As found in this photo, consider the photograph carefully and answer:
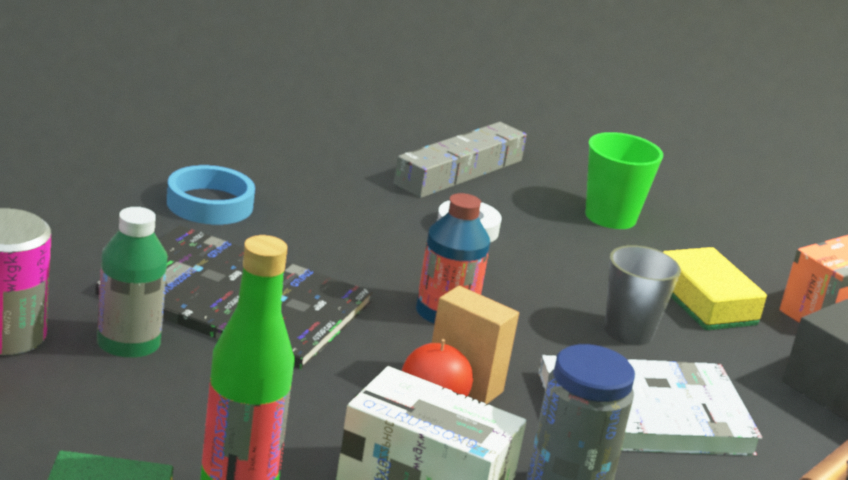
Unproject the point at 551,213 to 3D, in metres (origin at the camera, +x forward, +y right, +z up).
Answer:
(1.776, 0.144, 0.030)

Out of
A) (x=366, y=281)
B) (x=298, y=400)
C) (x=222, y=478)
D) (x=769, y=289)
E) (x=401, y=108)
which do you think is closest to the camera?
(x=222, y=478)

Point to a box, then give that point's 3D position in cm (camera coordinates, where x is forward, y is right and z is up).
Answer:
[459, 159], at (178.9, 4.0, 9.2)

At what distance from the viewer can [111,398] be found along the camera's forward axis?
132.8 centimetres

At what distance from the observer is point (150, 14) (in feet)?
7.055

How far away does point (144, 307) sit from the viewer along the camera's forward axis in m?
1.368

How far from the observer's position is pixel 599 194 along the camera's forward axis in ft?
5.736

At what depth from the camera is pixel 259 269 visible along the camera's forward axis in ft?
3.645

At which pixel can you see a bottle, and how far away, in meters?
(132, 287), 1.354 meters

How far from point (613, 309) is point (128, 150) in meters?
0.590

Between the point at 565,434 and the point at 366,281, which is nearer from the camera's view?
the point at 565,434

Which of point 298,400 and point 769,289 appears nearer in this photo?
point 298,400

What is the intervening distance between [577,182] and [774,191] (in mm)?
255

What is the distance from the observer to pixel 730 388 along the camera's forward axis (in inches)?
57.18

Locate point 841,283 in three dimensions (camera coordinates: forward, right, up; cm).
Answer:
(157.6, 41.9, -4.4)

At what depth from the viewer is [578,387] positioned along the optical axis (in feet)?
3.996

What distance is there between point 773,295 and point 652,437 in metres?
0.369

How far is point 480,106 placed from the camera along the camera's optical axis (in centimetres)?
202.9

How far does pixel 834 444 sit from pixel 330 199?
606 mm
